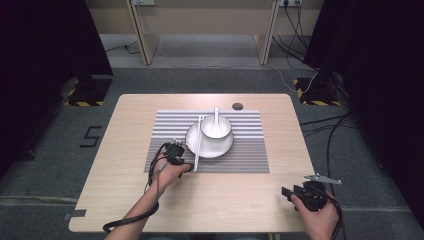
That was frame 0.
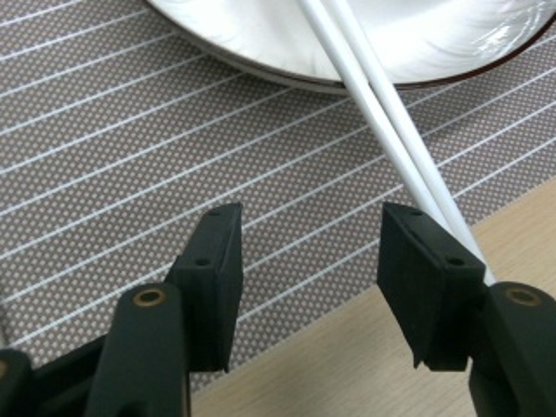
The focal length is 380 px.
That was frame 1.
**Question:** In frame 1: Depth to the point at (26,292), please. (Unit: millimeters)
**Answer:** 112

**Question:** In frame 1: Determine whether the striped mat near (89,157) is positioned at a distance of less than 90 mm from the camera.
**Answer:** No

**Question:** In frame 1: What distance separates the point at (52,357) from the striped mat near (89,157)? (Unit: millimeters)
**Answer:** 62

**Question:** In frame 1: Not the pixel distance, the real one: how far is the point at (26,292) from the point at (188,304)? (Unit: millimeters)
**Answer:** 72

